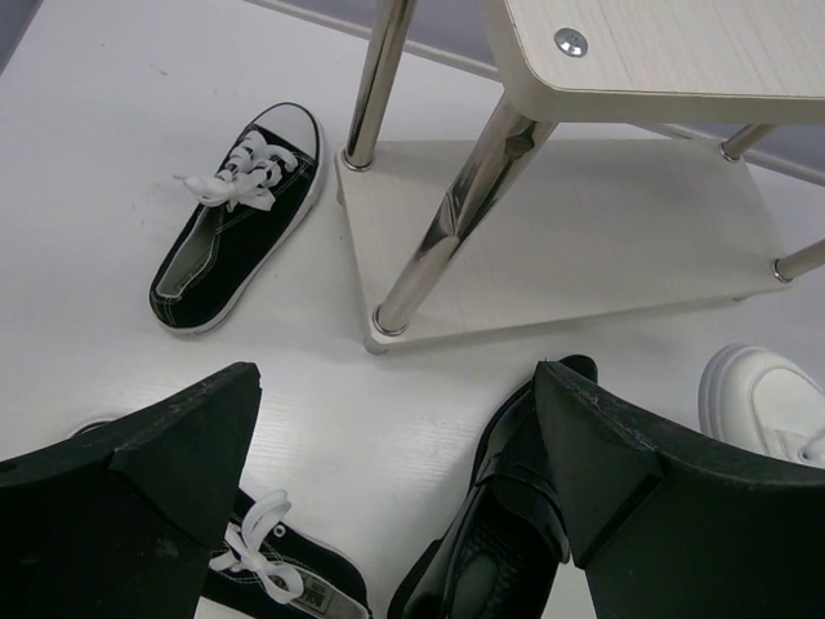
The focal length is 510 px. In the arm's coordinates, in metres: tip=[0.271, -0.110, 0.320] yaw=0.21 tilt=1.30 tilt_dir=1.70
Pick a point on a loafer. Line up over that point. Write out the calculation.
Loafer: at (491, 570)
Where the gripper would land: (312, 474)
Gap right in the image ≈ 0.128 m
Gap up in the image ≈ -0.072 m
Image right, in the arm's axes = (cos(yaw), sin(yaw)) = (cos(0.21), sin(0.21)) = (0.978, 0.208)
Image up, in the arm's axes = (-sin(yaw), cos(yaw)) = (-0.208, 0.978)
Move = gap right · image right + gap up · image up = 0.128 · (0.978, 0.208) + (-0.072) · (-0.208, 0.978) = (0.140, -0.044) m
New position = tip + move = (0.271, -0.110) + (0.140, -0.044) = (0.411, -0.154) m
Distance to move = √(0.140² + (-0.044)²) = 0.147 m
Already lined up (within 0.02 m)? 0.147 ≥ 0.02, so no
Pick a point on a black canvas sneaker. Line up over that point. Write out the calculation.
Black canvas sneaker: at (264, 187)
Where the gripper would land: (312, 474)
Gap right in the image ≈ -0.063 m
Gap up in the image ≈ 0.234 m
Image right, in the arm's axes = (cos(yaw), sin(yaw)) = (cos(0.21), sin(0.21)) = (0.978, 0.208)
Image up, in the arm's axes = (-sin(yaw), cos(yaw)) = (-0.208, 0.978)
Move = gap right · image right + gap up · image up = -0.063 · (0.978, 0.208) + 0.234 · (-0.208, 0.978) = (-0.110, 0.216) m
New position = tip + move = (0.271, -0.110) + (-0.110, 0.216) = (0.161, 0.106) m
Distance to move = √((-0.110)² + 0.216²) = 0.242 m
Already lined up (within 0.02 m)? 0.242 ≥ 0.02, so no
